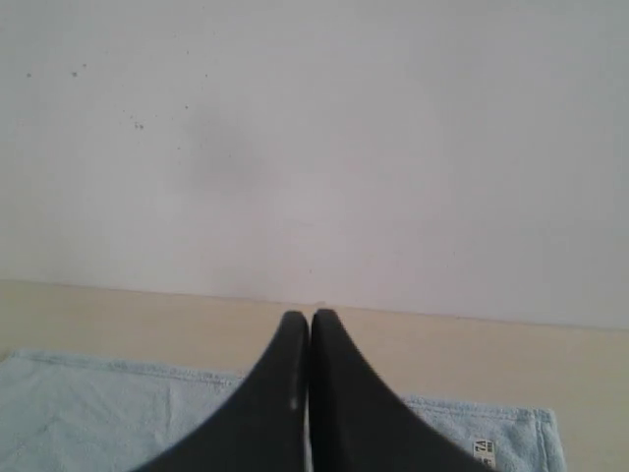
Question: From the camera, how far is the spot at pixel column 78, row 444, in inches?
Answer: Approximately 22.2 in

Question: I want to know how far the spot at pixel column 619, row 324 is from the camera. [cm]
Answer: Approximately 66.6 cm

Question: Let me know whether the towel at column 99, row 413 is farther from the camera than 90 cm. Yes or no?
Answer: No

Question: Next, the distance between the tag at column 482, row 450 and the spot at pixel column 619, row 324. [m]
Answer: Approximately 0.301 m

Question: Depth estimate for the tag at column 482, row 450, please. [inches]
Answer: Approximately 20.2 in

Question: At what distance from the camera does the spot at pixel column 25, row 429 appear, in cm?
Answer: Approximately 58.6 cm

